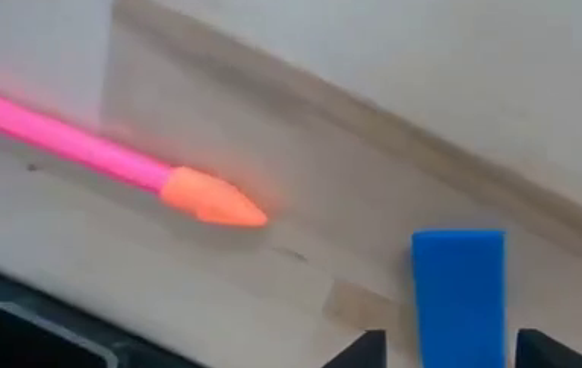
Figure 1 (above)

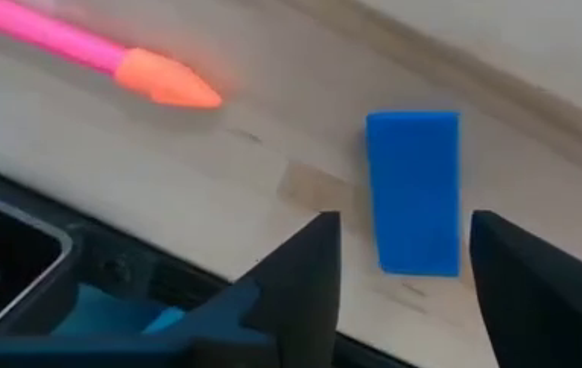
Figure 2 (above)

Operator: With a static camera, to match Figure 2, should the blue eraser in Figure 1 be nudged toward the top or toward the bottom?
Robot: Toward the top.
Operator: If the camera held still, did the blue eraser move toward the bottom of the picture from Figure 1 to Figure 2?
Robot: No.
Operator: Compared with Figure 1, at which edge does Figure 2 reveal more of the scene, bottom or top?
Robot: Bottom.
